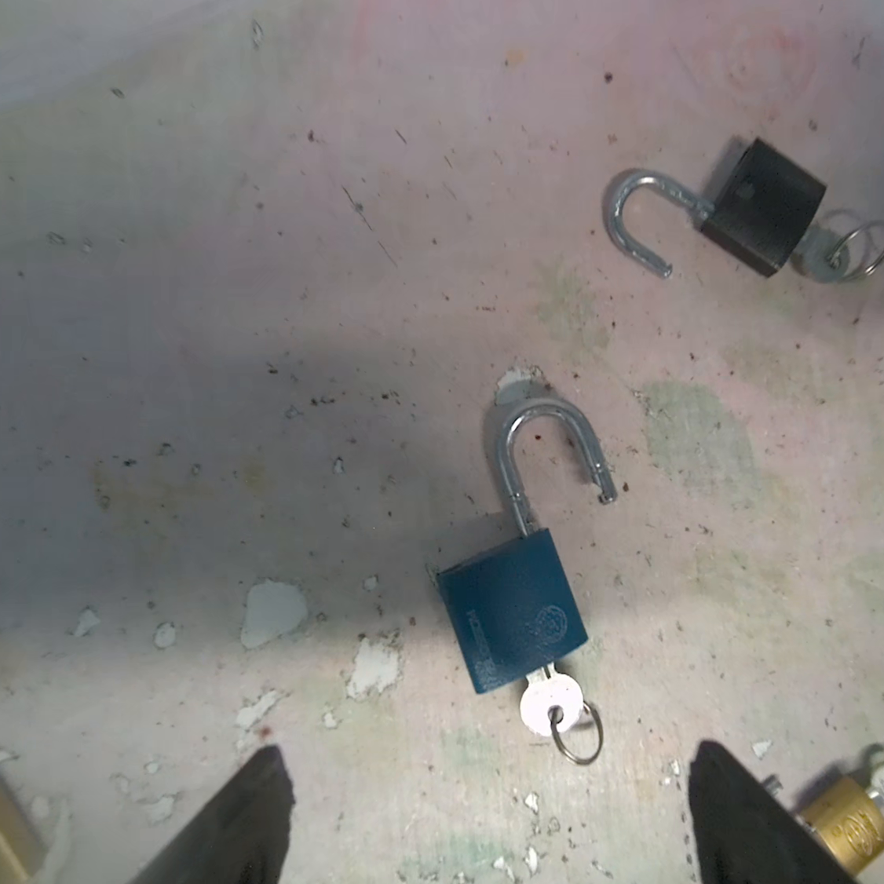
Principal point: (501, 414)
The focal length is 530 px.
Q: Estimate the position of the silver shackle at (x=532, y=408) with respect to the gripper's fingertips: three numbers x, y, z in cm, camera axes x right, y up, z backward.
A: (1.7, 6.7, -7.9)
